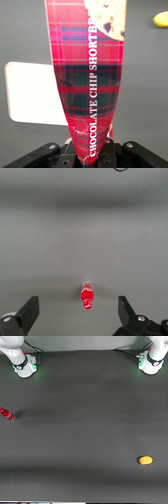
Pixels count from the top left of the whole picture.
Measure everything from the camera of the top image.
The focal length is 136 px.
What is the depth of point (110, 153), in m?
0.093
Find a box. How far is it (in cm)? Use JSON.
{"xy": [92, 87], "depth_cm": 7.0}
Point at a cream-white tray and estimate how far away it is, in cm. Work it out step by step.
Location: (29, 94)
Edges: (32, 63), (38, 123)
Apparent size = sqrt((38 - 32)**2 + (123 - 63)**2) = 60 px
True size ~ 24.2 cm
Distance from the camera = focal length * true size / apparent size = 136 * 24.2 / 60 = 54.9 cm
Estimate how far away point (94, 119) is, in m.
0.075
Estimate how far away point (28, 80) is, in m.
0.514
